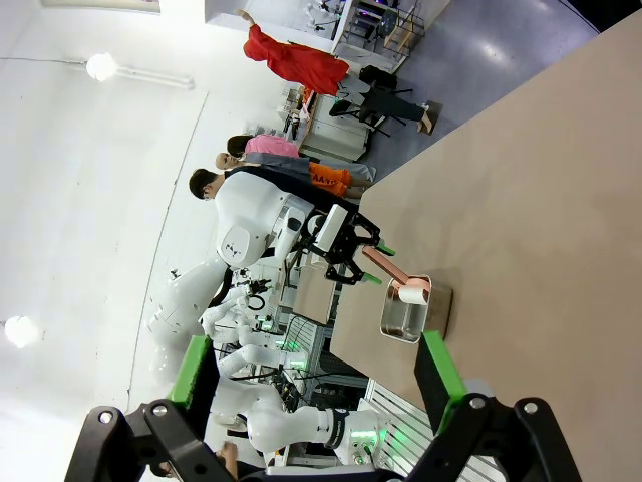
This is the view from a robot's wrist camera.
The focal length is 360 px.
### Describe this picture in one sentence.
In a sideways view of a bright workspace, a white robot arm with a black gripper reaches toward a metal container holding copper-coloured and white items on a tan table, with people and more robot arms in the background.

### Depth reading at the spot at pixel <24, 373>? Use millimetres. Number only.
4000

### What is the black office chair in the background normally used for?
Sitting on

### Is the spot at pixel <219, 26> nearer the camera than the spot at pixel <451, 263>, or is it the reverse?
spot at pixel <451, 263>

### The point at <406, 312>: less than 1600 mm from camera?
Yes

### What's the distance to the spot at pixel <70, 299> from the camera position? Use millimetres. Number only.
4400

